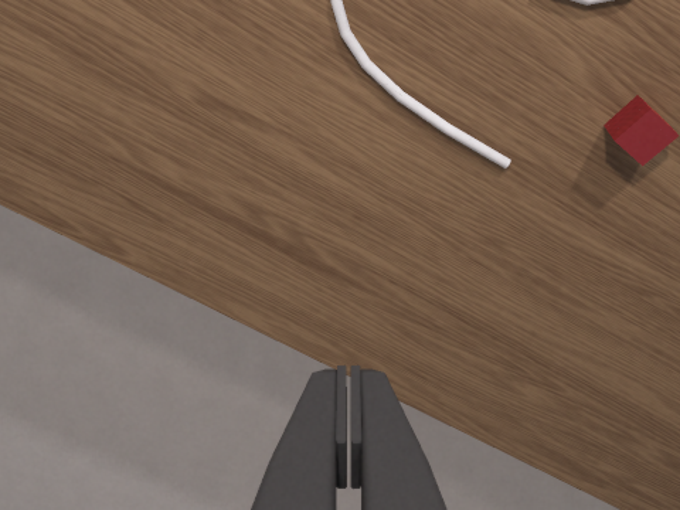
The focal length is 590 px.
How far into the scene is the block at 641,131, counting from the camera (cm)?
34.7 centimetres.
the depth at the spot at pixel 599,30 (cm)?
34.3 centimetres.
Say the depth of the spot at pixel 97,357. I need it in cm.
147.3 centimetres.
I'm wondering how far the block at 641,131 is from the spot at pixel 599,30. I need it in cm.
6.3 centimetres.
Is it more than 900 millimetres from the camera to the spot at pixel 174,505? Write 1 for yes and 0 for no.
1
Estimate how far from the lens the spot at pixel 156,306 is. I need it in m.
1.358 metres.
